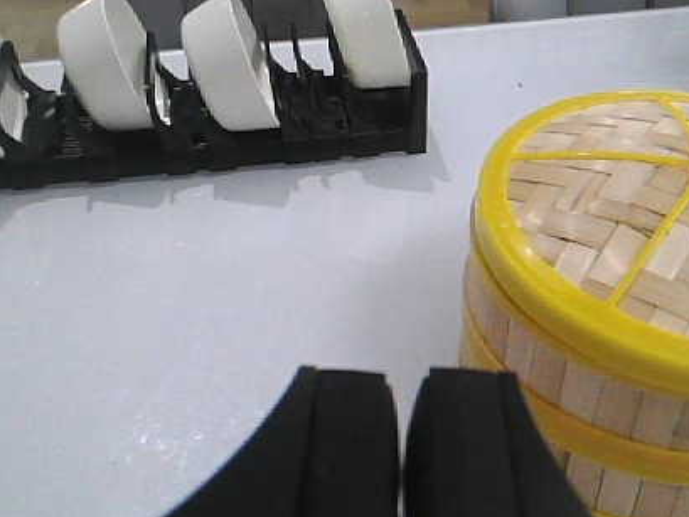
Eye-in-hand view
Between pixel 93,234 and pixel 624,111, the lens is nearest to pixel 624,111.
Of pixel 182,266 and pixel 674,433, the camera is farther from pixel 182,266.
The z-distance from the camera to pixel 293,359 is 53 cm.
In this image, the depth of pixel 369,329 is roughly 55 cm.
